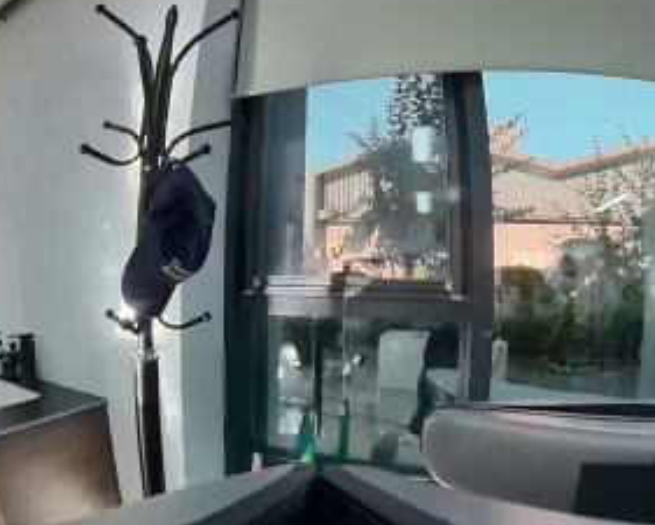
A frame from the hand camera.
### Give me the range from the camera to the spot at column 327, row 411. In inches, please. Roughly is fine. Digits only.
46

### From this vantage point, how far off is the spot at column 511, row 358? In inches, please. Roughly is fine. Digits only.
36

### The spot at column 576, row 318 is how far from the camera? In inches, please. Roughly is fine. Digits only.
35

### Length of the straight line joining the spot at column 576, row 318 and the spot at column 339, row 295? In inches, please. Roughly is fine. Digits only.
27

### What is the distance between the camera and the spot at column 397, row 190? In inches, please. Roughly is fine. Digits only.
41

